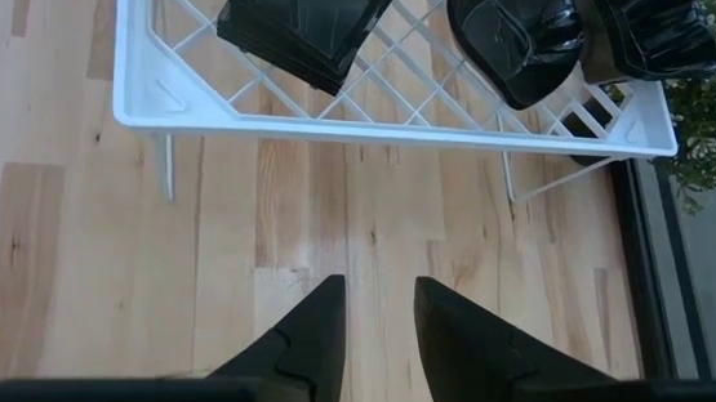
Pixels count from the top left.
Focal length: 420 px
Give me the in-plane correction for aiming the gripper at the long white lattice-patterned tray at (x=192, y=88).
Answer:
left by 8.3 centimeters and up by 4.5 centimeters
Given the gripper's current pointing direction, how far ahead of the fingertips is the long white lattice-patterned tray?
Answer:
11.0 centimeters
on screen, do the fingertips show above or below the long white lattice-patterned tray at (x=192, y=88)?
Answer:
below
